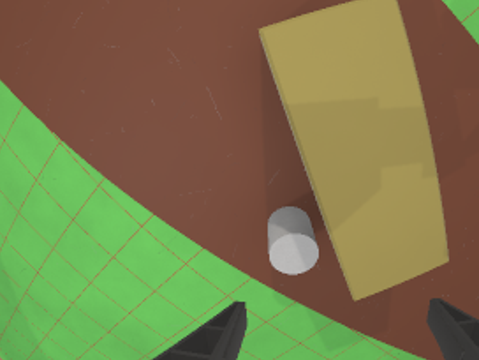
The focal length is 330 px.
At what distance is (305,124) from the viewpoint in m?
0.113

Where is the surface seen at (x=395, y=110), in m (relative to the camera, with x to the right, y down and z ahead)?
(0.057, -0.026, 0.109)

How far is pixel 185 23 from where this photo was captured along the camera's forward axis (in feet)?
0.556

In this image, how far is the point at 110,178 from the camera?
0.207 meters

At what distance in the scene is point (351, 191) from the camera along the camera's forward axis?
0.399 feet

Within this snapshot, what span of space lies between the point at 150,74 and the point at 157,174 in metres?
0.060

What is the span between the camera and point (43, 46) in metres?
0.179

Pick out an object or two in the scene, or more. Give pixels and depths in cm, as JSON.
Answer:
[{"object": "cylinder", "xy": [291, 240], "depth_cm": 17.6}, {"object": "block", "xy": [361, 138], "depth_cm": 11.4}]

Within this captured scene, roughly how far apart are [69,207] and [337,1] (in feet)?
0.732

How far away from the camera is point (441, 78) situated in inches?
6.60

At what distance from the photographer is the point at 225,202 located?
207mm

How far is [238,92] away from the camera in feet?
0.596

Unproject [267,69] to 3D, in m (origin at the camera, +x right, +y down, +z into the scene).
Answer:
(0.014, -0.061, 0.176)
